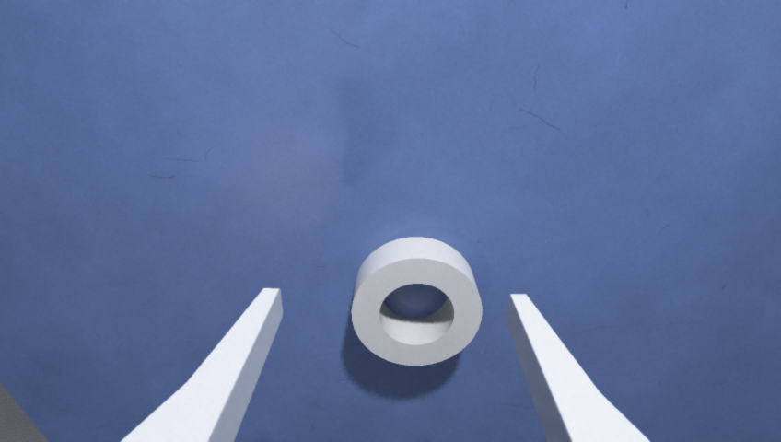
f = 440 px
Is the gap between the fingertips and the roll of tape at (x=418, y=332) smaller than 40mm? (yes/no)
No
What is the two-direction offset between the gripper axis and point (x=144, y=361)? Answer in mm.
Shift 127mm left and 79mm down.
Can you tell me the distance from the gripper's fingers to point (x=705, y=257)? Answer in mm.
155mm in a straight line.
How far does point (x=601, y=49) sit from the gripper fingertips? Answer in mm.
That's about 120mm.
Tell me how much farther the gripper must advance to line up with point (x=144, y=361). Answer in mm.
Around 61mm forward.
